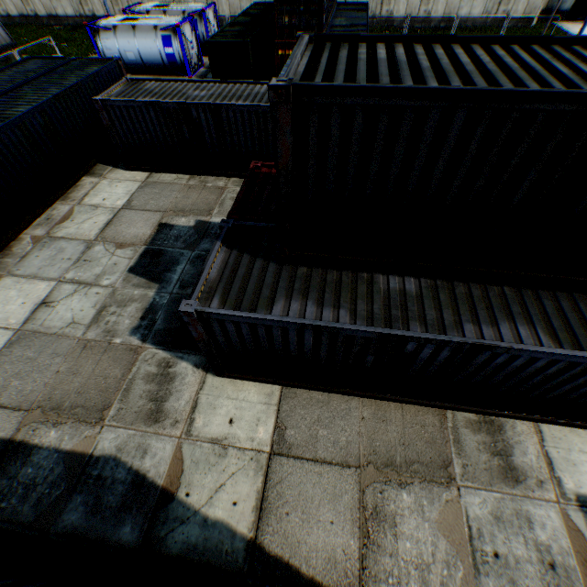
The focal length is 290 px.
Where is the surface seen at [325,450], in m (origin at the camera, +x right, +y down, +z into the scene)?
(0.70, 3.47, 6.48)

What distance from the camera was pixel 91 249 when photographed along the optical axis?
10.7 metres

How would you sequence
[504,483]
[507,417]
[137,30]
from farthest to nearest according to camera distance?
[137,30] > [507,417] > [504,483]

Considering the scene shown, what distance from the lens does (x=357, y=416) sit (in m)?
6.91

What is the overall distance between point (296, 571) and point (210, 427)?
10.3 feet

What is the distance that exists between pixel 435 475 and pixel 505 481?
1.42 meters

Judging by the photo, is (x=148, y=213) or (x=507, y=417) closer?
(x=507, y=417)

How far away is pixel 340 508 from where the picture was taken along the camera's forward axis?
5840mm

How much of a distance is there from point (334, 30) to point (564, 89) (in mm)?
20166

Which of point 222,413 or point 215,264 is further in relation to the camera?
point 222,413

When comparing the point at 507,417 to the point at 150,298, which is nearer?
the point at 507,417

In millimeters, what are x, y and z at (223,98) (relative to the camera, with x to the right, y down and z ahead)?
(-2802, -7782, 11719)

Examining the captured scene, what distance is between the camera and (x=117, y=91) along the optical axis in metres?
12.5

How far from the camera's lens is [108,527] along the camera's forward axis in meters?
5.73

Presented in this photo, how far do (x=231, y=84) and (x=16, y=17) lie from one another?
4444 centimetres

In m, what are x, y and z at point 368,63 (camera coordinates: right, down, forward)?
(1.12, -3.43, 4.38)

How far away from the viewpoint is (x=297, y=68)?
4.21 metres

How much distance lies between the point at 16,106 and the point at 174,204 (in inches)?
276

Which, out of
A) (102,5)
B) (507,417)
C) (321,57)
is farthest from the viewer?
(102,5)

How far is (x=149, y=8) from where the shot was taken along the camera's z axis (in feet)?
78.1

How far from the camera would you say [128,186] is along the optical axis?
13.2 m

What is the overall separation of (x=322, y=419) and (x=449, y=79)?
666 centimetres

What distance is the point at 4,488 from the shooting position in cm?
617
